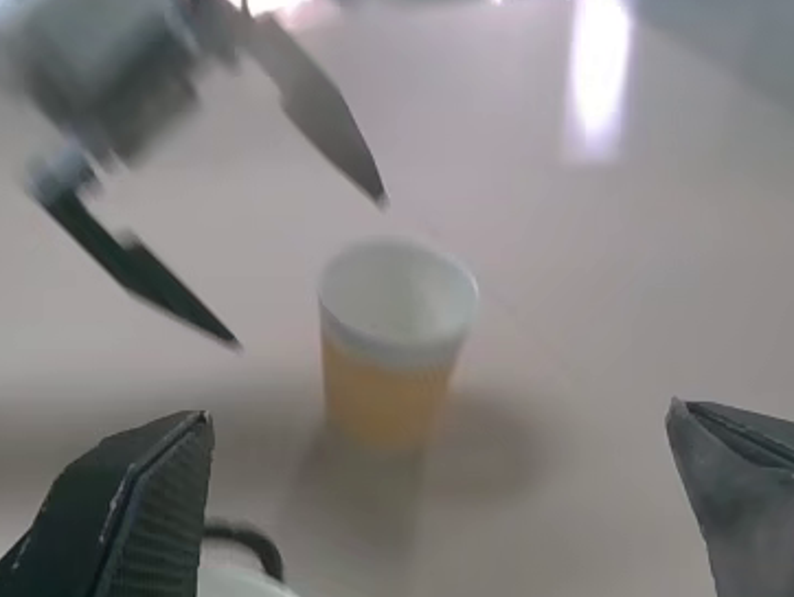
Q: Width across the paper cup seen at (398, 301), please. Reply in plain English.
A: Approximately 5.9 cm.
Q: How far does the paper cup seen at (398, 301) lie from the point of view of this shot? Reply in plain English.
A: I'd say 38.5 cm.
Q: The paper cup seen at (398, 301): how long? Reply in plain English.
A: That's around 9.3 cm.
